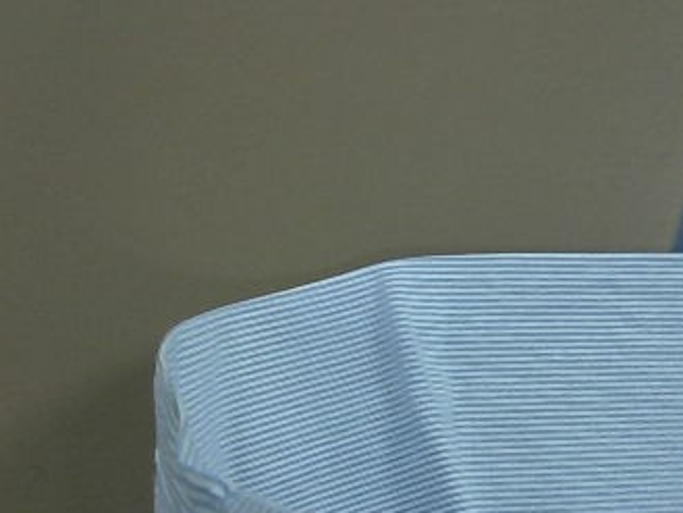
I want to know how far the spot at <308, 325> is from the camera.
Around 33.2cm.

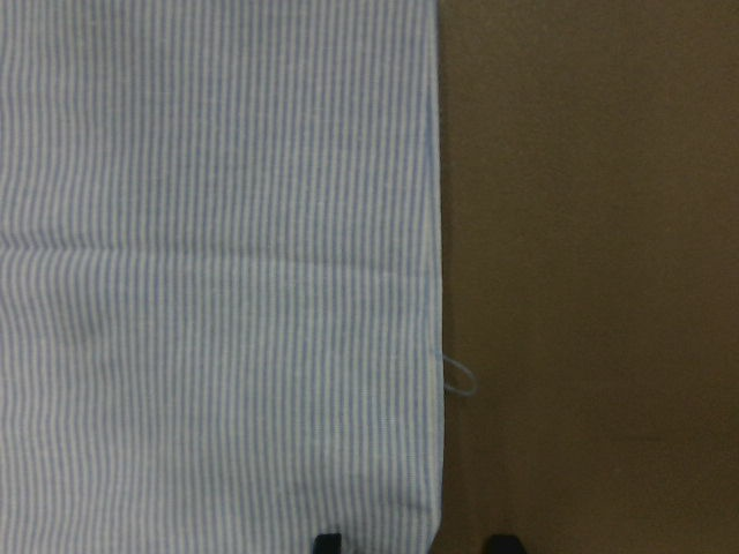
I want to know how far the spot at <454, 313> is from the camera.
Around 14.8cm.

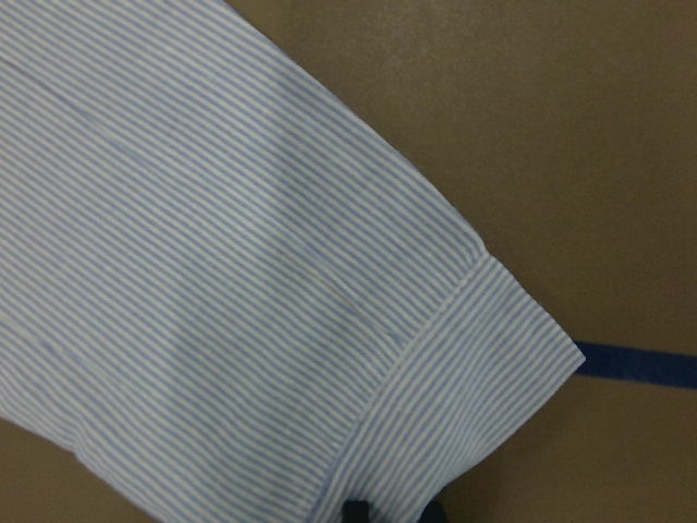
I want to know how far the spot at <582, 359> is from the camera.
Around 14.9cm.

